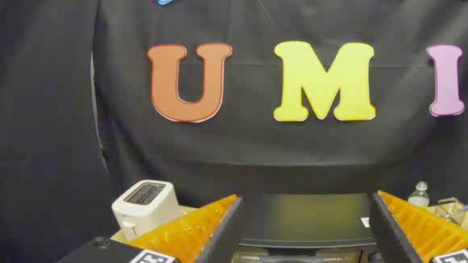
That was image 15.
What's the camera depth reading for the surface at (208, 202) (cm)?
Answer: 95.1 centimeters
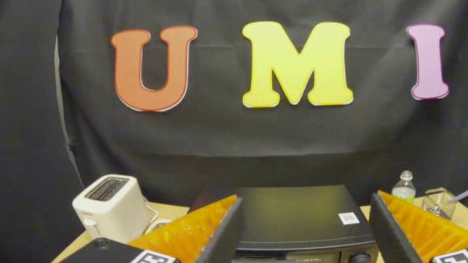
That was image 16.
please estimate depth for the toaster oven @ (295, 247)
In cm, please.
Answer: 35.9 centimeters
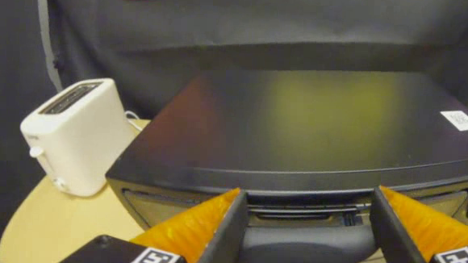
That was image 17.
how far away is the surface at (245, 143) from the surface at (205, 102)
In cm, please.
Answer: 9.0 centimeters
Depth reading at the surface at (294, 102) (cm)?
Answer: 23.9 centimeters
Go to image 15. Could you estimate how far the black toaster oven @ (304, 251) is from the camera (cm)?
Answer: 40.5 centimeters
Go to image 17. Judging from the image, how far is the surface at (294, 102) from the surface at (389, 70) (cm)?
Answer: 43.0 centimeters
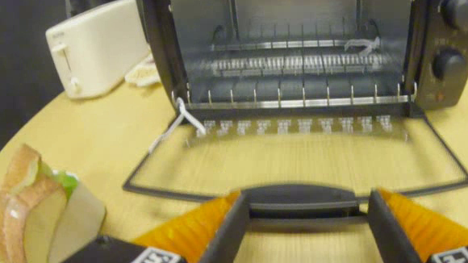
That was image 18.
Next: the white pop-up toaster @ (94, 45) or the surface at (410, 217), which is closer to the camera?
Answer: The surface at (410, 217)
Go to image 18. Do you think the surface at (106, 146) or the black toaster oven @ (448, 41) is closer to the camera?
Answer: The black toaster oven @ (448, 41)
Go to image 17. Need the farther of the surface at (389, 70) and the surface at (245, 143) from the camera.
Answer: The surface at (389, 70)
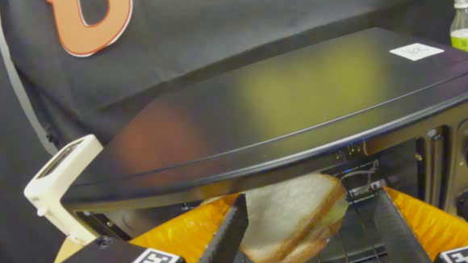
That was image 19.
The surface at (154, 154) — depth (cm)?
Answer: 17.6 centimeters
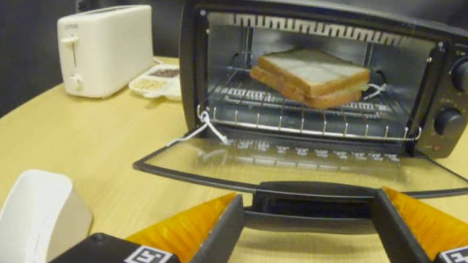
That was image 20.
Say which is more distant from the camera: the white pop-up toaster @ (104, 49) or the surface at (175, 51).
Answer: The surface at (175, 51)
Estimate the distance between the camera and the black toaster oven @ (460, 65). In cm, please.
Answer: 18.1 centimeters
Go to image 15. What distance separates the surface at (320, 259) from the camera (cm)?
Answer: 39.8 centimeters
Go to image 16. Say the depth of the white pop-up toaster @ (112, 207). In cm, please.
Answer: 54.2 centimeters
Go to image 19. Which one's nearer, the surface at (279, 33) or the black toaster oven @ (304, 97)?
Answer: The black toaster oven @ (304, 97)
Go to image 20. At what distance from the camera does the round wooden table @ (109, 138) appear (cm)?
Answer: 33.2 centimeters
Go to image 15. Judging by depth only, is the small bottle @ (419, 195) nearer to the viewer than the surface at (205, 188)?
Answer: Yep
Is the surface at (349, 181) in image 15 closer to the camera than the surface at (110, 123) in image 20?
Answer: Nope
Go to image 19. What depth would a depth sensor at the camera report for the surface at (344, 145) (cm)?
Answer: 10.2 centimeters
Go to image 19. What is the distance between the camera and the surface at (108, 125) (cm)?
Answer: 68.7 centimeters
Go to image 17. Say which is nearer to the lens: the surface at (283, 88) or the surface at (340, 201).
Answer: The surface at (340, 201)
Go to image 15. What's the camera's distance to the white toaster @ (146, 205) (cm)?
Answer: 63.6 centimeters
